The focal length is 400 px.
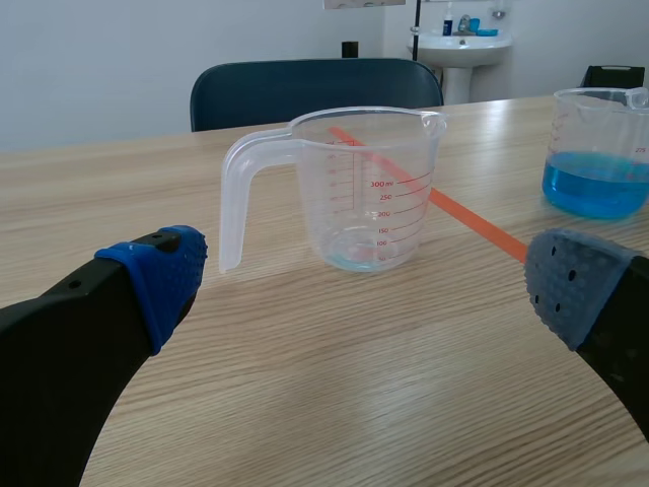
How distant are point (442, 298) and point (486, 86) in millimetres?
2431

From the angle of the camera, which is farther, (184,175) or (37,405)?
(184,175)

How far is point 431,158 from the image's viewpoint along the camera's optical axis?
224 mm

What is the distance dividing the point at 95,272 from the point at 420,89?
0.723 meters

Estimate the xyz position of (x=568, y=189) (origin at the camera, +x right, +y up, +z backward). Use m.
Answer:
(0.190, 0.049, -0.312)

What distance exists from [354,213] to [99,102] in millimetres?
1383

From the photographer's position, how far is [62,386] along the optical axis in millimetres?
66

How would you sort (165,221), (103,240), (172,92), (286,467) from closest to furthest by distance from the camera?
1. (286,467)
2. (103,240)
3. (165,221)
4. (172,92)

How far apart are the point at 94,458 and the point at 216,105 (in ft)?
1.904

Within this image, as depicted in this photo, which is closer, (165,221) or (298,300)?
(298,300)

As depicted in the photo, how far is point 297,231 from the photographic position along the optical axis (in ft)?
0.992

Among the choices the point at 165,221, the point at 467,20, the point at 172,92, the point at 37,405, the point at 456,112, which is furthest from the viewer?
the point at 467,20

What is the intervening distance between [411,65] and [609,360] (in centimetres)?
72.6

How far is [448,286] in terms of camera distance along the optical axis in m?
0.239

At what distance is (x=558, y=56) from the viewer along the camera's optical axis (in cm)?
214.1

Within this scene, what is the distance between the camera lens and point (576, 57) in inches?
83.91

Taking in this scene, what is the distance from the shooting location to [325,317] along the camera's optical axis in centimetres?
21.6

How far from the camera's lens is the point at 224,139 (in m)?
0.532

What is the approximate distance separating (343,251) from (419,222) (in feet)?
0.165

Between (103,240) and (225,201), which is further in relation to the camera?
(103,240)

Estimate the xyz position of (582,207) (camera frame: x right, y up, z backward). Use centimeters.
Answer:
(20.0, 3.4, -31.1)

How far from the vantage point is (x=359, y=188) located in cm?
21.4

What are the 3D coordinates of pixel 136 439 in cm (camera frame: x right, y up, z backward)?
(-7.4, -7.4, -15.4)
